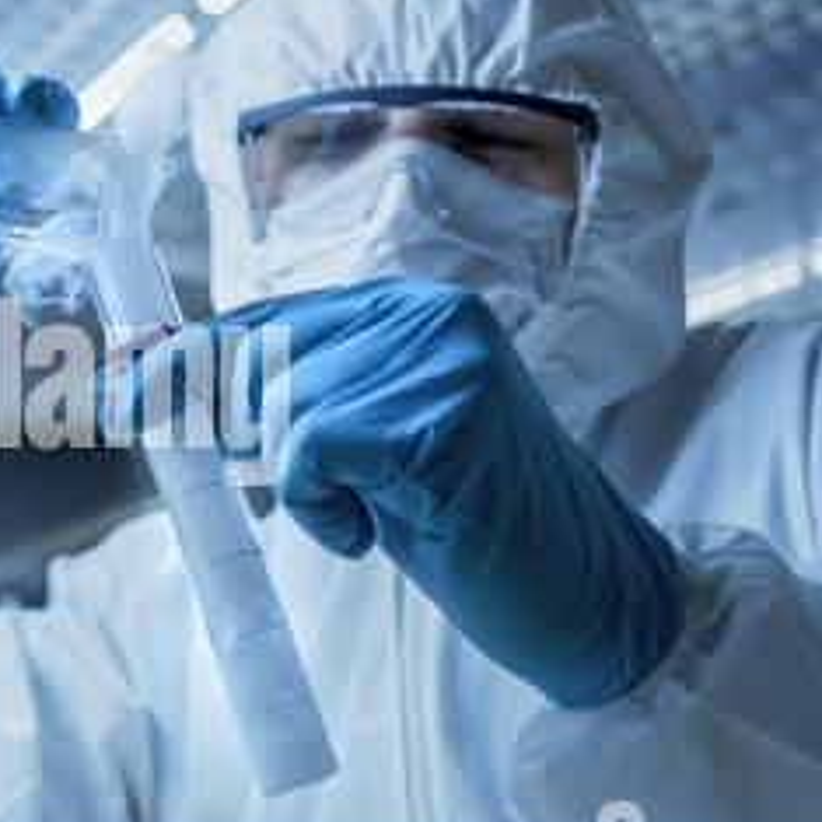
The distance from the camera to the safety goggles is 921 millimetres.
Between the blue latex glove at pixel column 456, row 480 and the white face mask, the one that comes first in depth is the blue latex glove.
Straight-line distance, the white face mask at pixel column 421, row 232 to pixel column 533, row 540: 179 millimetres.
